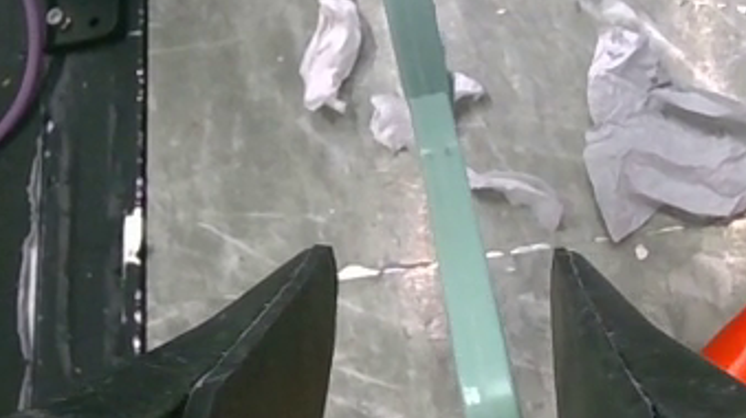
Input: Would you need to add to the grey scrap at (707, 139)'s x-coordinate to reach the centre's x?
Output: no
Input: Imagine wiping the image blank with a sideways stroke beginning at the right border. Does the grey scrap at (707, 139) vanish ahead of the centre point?
Output: yes
